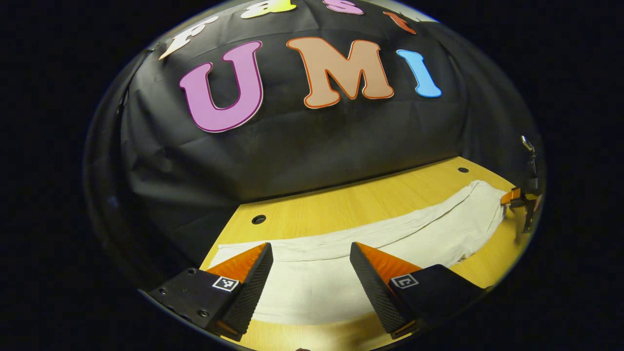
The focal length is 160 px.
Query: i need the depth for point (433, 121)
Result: 439mm
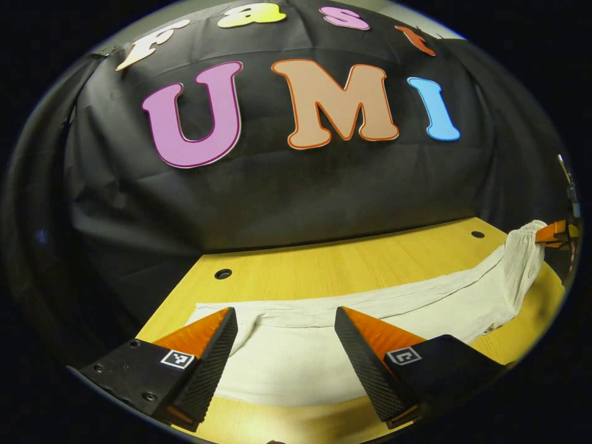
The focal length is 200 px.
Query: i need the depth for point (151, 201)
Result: 477mm
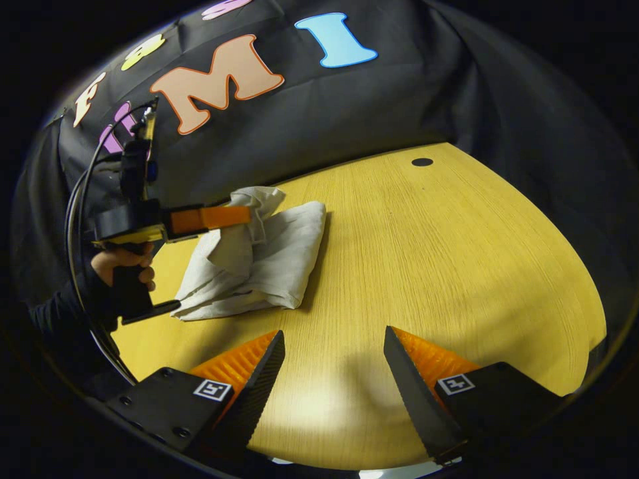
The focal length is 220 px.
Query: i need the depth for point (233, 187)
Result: 700mm
